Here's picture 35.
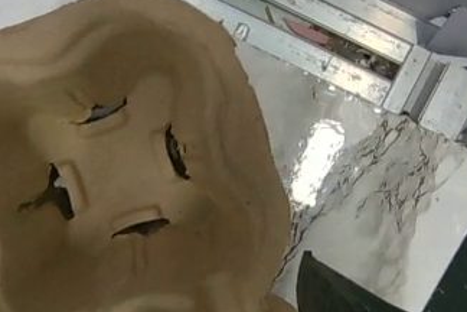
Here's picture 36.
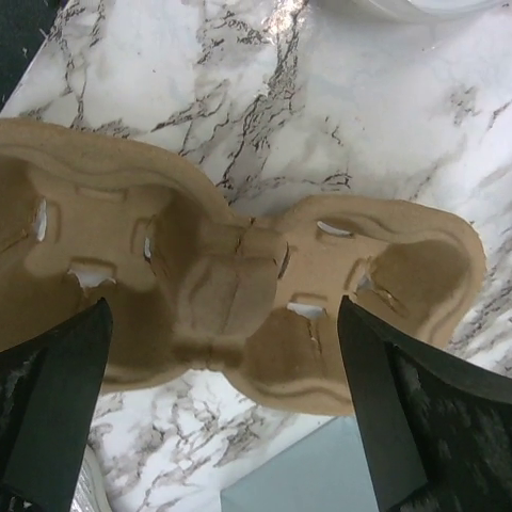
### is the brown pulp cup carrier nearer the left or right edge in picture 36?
Left

